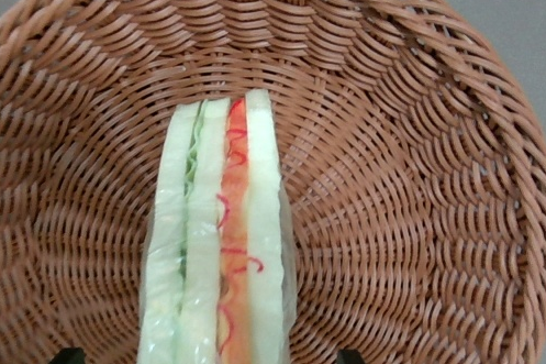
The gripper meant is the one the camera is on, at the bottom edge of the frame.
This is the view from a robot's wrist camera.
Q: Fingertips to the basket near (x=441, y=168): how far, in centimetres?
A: 14.2 cm
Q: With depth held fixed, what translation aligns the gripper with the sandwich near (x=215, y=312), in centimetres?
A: right 0.2 cm and up 2.7 cm
